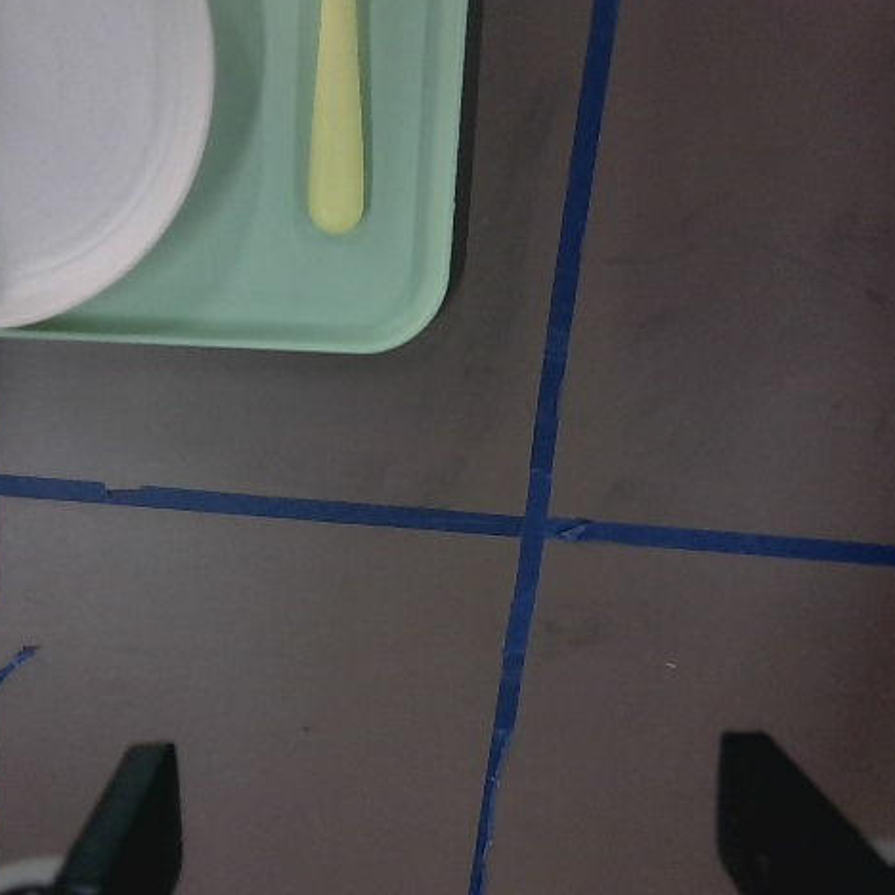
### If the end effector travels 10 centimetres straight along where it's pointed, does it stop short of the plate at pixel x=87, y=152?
yep

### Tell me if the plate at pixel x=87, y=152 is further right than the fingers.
nope

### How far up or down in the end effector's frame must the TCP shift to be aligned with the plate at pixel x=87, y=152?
15.1 centimetres up

